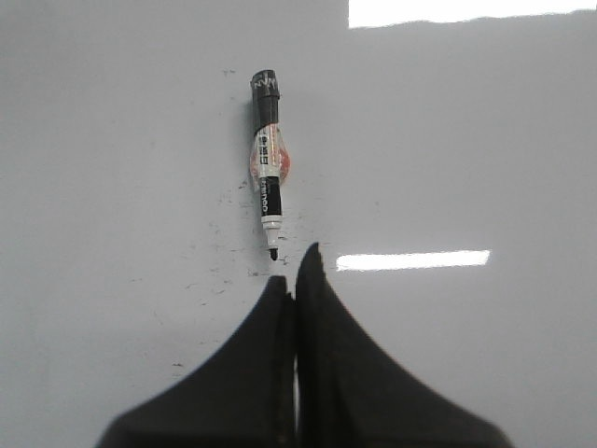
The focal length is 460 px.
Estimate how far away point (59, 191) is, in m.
0.346
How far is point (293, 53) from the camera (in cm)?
36.5
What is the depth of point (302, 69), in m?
0.363
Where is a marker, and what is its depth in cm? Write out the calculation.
Location: (270, 162)
Endpoints: (269, 70), (269, 250)
Apparent span = 250 - 70 = 180 px
Actual span ≈ 13.0 cm
Distance from the camera = focal length · actual span / apparent span = 460 · 13.0 / 180 = 33.2 cm
